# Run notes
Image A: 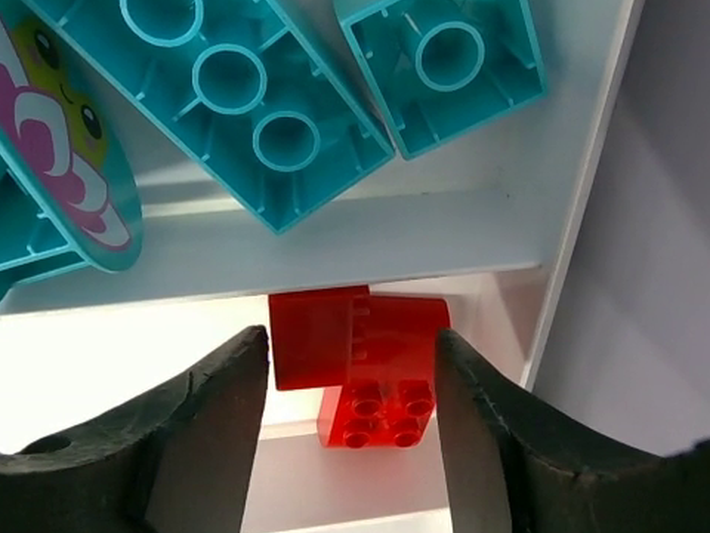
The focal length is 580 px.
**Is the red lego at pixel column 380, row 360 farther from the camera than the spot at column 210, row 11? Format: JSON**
{"answer": true}

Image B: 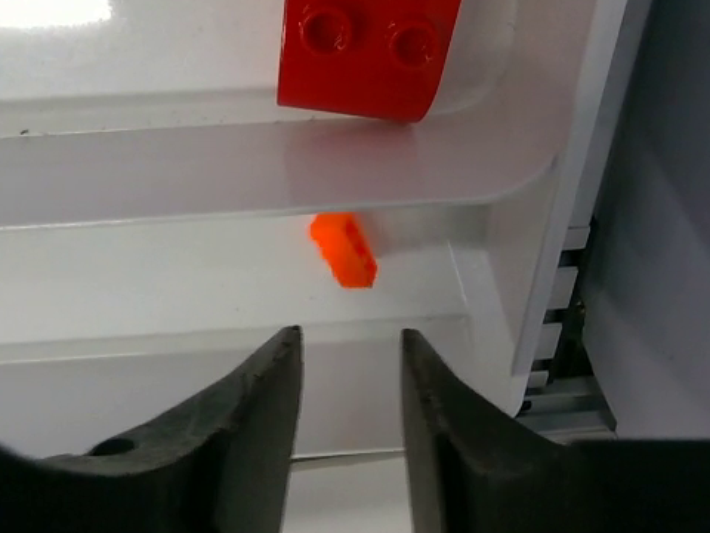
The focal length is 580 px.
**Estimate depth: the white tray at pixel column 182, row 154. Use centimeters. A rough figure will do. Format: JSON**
{"answer_cm": 13}

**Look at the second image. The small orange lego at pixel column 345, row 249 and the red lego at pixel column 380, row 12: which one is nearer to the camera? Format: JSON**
{"answer": "red lego"}

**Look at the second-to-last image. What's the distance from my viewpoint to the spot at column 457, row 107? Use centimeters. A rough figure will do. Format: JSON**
{"answer_cm": 12}

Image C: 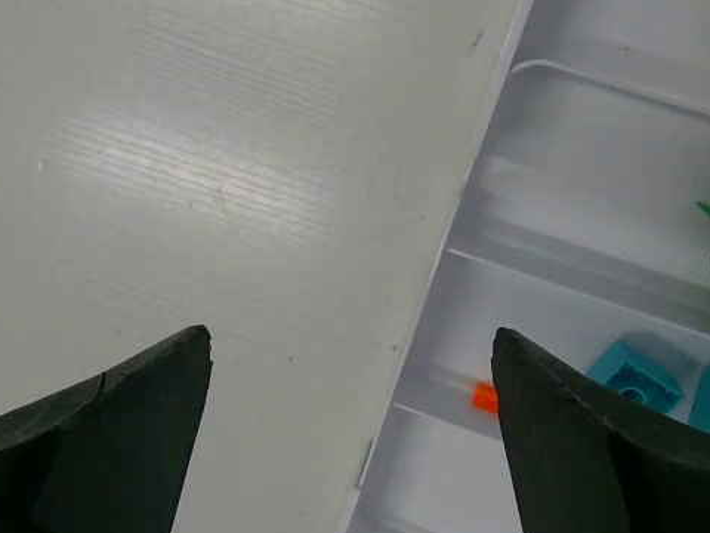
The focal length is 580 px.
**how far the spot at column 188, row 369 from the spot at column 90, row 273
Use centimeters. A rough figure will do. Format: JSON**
{"answer_cm": 23}

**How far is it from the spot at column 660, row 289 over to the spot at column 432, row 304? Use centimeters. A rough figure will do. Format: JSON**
{"answer_cm": 10}

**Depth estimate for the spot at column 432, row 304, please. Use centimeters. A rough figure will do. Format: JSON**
{"answer_cm": 28}

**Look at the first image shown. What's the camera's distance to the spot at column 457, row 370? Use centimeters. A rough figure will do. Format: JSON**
{"answer_cm": 11}

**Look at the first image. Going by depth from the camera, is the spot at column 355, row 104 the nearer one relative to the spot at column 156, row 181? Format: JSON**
{"answer": true}

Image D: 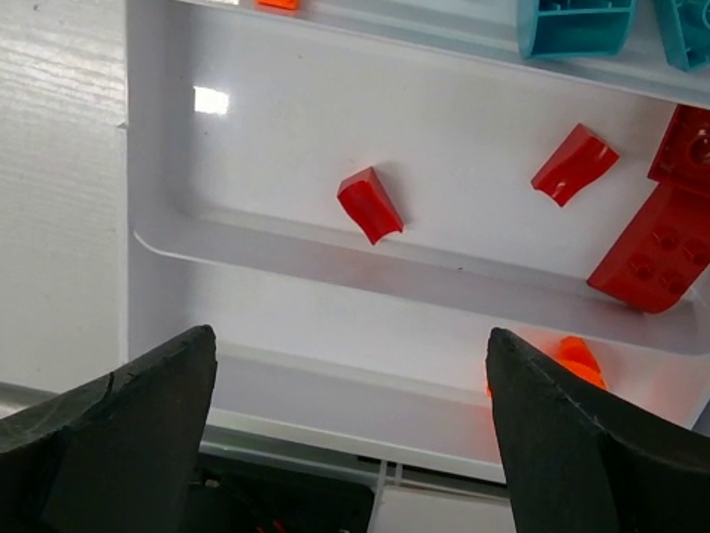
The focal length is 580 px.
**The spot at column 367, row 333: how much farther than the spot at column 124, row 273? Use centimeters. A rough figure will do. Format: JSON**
{"answer_cm": 5}

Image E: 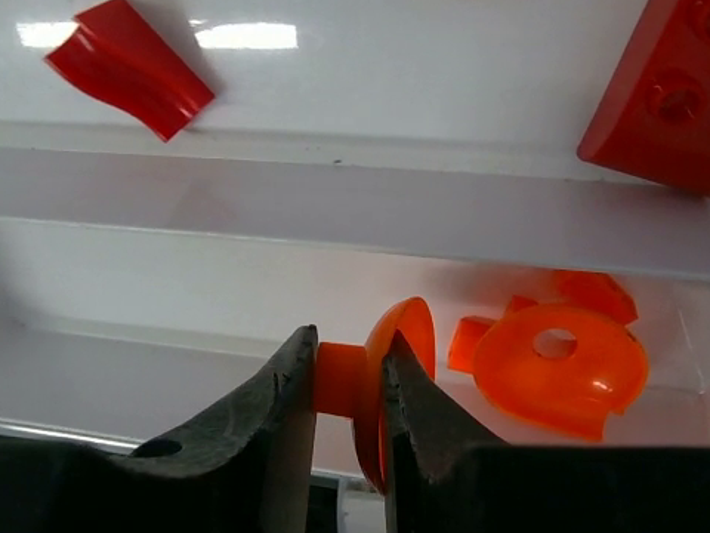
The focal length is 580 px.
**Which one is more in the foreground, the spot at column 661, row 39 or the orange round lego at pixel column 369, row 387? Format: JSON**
{"answer": "spot at column 661, row 39"}

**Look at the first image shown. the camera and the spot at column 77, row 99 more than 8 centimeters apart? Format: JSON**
{"answer": true}

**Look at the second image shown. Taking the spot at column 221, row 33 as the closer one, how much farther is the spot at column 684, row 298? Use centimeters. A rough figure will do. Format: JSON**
{"answer_cm": 5}

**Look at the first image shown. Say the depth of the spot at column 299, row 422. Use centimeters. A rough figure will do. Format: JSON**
{"answer_cm": 21}

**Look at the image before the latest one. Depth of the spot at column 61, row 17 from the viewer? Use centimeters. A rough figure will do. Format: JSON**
{"answer_cm": 25}

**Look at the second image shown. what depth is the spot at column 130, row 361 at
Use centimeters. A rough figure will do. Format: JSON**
{"answer_cm": 19}

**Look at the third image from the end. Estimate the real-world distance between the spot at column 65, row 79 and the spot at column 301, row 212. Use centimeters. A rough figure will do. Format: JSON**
{"answer_cm": 14}

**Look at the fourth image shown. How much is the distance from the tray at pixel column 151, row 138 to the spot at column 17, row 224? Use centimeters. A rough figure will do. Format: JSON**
{"answer_cm": 11}

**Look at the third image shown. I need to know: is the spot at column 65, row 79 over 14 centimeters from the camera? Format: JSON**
{"answer": true}

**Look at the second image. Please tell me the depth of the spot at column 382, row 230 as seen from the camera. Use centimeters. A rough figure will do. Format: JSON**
{"answer_cm": 16}

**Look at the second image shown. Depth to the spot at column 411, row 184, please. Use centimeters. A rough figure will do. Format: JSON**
{"answer_cm": 12}

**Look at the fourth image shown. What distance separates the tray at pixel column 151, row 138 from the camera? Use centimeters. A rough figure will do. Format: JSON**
{"answer_cm": 24}

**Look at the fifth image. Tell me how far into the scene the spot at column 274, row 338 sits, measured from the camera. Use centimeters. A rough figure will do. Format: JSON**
{"answer_cm": 20}

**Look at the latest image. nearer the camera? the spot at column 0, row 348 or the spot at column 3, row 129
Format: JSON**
{"answer": "spot at column 3, row 129"}

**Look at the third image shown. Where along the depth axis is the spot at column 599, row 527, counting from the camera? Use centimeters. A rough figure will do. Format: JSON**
{"answer_cm": 8}

